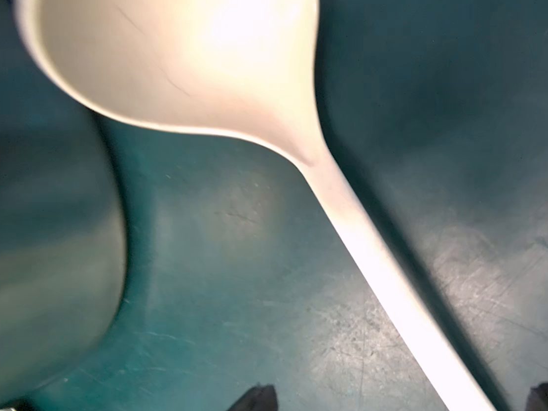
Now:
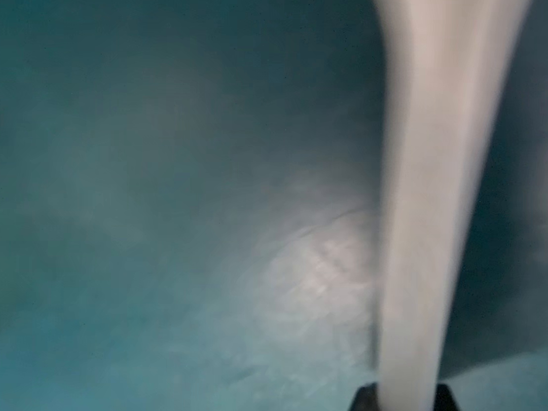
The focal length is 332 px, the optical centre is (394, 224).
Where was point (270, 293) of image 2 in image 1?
[331, 263]
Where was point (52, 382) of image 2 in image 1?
[187, 336]
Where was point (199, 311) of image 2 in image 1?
[290, 277]
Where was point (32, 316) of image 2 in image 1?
[194, 283]
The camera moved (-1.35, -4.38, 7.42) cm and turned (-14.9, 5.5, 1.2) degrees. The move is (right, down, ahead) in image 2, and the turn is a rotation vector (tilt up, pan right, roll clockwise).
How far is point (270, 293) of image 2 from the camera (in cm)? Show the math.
Match in image 1: (331, 263)
Lens distortion: small
With the camera's turn undone = (331, 263) rotated by (14.9, -5.5, -1.2) degrees = (297, 178)
Disparity in y = 178 - 293 = -115 px
Pixels from centre = 178 - 224 = -46 px
Depth = (focal length * move down - pixels from centre * move ahead) / disparity = (332 * (-4.38) - (-46) * 7.42) / (-115) = (-1454.16 - (-341.32)) / (-115) = -1112.84 / (-115) = 9.7 cm
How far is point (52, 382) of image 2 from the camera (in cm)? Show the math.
Match in image 1: (187, 336)
Lens distortion: small, but non-square pixels can throw off triangulation
Depth by eye ~ 13.1 cm
